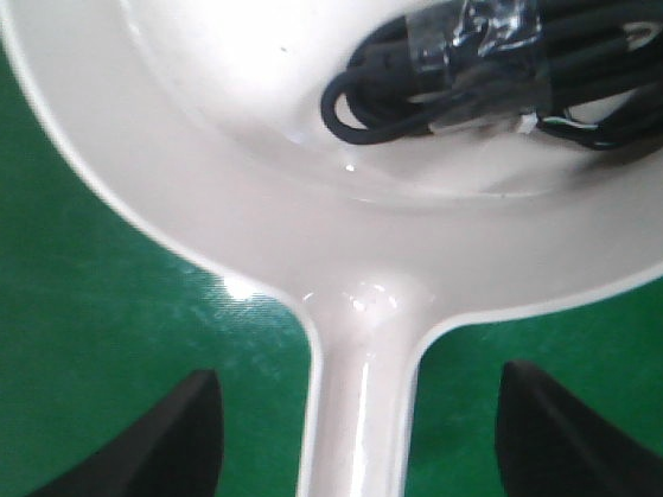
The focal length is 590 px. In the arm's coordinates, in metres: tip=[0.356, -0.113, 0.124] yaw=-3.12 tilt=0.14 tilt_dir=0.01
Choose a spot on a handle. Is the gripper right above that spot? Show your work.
Handle: at (369, 325)
Where the gripper would land: (380, 305)
Gap right in the image ≈ -0.003 m
Gap up in the image ≈ -0.006 m
Image right, in the arm's axes = (cos(yaw), sin(yaw)) = (cos(-3.12), sin(-3.12)) = (-1.000, -0.022)
Image up, in the arm's axes = (-sin(yaw), cos(yaw)) = (0.022, -1.000)
Move = gap right × image right + gap up × image up = -0.003 × (-1.000, -0.022) + (-0.006) × (0.022, -1.000) = (0.003, 0.006) m
New position = tip + move = (0.356, -0.113) + (0.003, 0.006) = (0.359, -0.107) m
Distance to move = √(0.003² + 0.006²) = 0.007 m
Lined up (within 0.02 m)? 0.007 < 0.02, so yes
